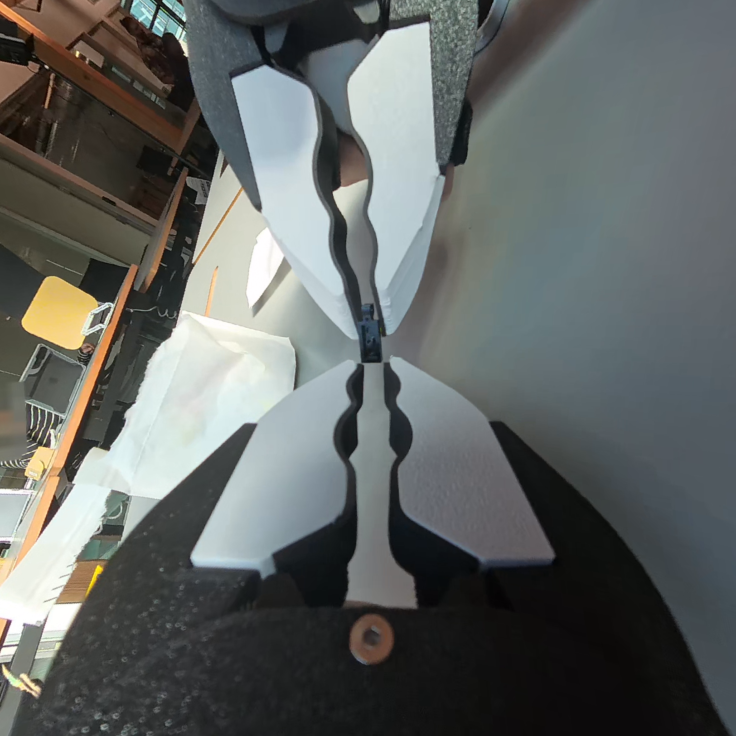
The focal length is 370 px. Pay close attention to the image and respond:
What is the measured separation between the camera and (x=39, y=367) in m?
1.818

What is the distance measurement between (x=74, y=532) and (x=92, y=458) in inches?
2.24

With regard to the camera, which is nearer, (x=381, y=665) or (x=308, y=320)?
(x=381, y=665)

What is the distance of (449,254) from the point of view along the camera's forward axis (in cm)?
19.3

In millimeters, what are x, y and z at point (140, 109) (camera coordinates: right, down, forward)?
(-2493, -2815, 4250)

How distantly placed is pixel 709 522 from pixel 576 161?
141mm

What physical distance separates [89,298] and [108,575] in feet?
7.982

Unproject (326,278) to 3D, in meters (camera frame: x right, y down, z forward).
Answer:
(-0.014, -0.032, 0.134)

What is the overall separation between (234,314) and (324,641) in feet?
1.434

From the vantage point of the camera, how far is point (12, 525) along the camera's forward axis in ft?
5.861

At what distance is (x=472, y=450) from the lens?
0.085 m

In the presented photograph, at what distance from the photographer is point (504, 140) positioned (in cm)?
19.3

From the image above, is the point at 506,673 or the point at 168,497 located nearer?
the point at 506,673

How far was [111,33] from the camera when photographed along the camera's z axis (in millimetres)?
5268

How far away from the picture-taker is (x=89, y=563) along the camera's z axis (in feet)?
6.292

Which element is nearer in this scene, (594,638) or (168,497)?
(594,638)

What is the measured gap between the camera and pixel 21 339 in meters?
3.541

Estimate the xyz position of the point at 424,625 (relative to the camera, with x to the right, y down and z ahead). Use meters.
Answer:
(0.008, 0.036, 0.049)

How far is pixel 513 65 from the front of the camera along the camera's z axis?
0.690ft

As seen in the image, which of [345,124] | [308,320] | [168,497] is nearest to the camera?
[168,497]

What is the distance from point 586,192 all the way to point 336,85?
4.06 inches

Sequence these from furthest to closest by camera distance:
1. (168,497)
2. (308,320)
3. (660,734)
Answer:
1. (308,320)
2. (168,497)
3. (660,734)

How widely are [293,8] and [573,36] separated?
0.484 feet
